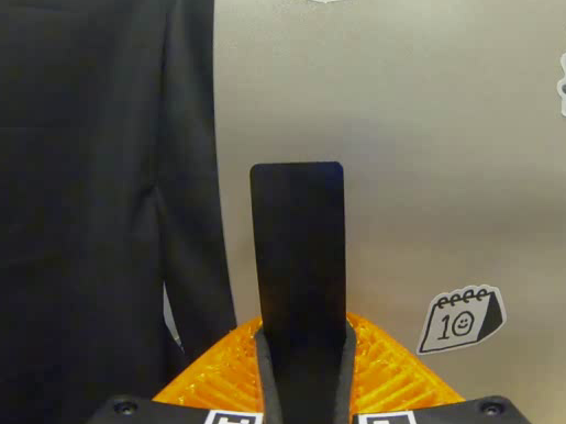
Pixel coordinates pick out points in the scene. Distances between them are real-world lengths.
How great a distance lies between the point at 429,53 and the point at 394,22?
2.1 centimetres

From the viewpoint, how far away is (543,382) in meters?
0.13

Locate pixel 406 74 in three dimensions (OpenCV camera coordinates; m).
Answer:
(0.048, -0.061, 0.121)

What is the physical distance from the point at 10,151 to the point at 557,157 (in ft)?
1.89

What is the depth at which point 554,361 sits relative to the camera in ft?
0.42

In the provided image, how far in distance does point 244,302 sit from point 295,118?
0.298 ft

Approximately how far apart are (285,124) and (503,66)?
3.81 inches

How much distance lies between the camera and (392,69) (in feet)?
0.40

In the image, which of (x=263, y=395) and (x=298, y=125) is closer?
(x=263, y=395)

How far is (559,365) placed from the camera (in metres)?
0.13

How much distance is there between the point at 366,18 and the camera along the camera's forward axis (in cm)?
12.0

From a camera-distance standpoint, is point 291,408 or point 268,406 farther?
point 291,408

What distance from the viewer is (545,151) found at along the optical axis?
114 mm

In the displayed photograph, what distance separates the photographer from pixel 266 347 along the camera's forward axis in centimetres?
11.2

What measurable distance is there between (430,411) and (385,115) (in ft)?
0.38

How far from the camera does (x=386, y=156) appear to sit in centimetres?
13.0

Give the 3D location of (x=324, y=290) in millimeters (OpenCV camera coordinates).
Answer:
(13, 29, 110)

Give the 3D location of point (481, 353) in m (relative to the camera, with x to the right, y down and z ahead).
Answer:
(0.094, 0.083, 0.140)

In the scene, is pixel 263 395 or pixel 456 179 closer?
pixel 263 395

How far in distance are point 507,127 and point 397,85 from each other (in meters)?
0.05

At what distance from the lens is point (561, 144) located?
4.38 inches
